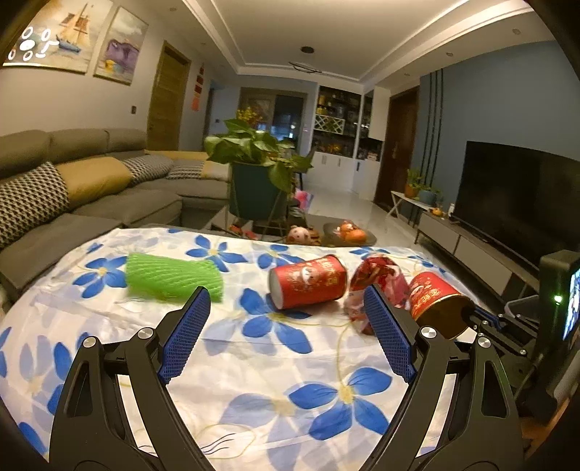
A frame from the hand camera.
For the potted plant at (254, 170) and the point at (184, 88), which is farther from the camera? the point at (184, 88)
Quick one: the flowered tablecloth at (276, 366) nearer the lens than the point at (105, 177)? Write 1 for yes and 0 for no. 1
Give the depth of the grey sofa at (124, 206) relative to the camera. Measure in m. about 1.007 m
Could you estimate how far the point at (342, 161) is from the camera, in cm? about 473.0 cm
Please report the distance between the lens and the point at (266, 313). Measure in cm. about 25.1 cm
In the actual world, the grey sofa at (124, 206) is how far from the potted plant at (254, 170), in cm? about 97.6 cm
